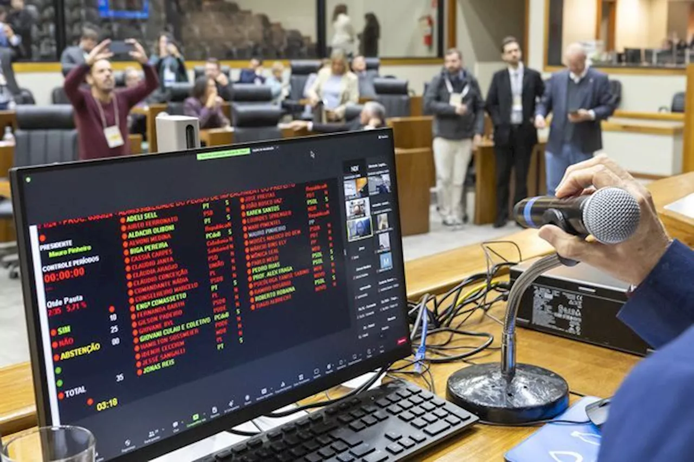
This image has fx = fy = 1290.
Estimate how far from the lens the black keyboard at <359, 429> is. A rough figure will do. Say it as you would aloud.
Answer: Five feet
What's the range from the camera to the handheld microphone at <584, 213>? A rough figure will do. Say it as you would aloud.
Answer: Five feet
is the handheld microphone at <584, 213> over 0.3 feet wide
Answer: No
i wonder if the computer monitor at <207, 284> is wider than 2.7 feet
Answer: No
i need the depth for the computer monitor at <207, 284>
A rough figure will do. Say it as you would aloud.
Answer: Five feet
